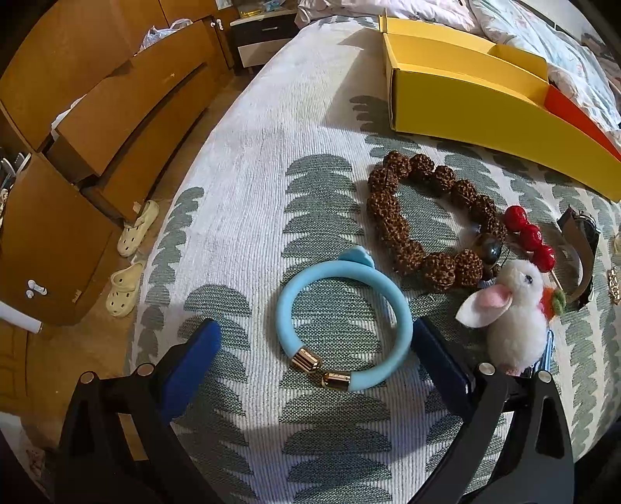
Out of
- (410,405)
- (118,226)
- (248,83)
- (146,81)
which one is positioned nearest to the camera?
(410,405)

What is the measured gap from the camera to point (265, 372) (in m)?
0.10

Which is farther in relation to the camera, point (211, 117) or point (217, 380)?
point (211, 117)

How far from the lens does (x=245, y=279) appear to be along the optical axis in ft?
0.41

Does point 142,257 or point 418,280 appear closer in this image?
point 418,280

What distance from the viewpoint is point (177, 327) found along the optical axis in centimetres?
11.7

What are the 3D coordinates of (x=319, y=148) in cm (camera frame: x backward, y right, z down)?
(-16.9, 0.6, -7.9)

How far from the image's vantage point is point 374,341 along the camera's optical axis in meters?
0.10

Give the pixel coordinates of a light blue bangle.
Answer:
(344, 322)

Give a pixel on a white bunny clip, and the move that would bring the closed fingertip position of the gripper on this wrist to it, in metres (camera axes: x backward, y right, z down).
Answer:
[512, 310], offset (0.050, 0.094, -0.008)

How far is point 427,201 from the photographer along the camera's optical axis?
0.14 m

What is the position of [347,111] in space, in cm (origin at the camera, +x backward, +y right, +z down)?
(-19.0, 3.3, -12.9)

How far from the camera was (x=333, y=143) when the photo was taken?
0.558ft

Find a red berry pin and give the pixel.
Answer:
(530, 237)

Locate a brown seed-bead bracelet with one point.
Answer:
(431, 225)

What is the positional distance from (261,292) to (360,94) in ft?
0.71

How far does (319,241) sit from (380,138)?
0.11m

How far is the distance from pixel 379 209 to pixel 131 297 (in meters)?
0.79

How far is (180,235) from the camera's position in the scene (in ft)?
0.54

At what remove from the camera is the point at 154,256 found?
0.557 feet

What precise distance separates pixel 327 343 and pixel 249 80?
1.62 meters
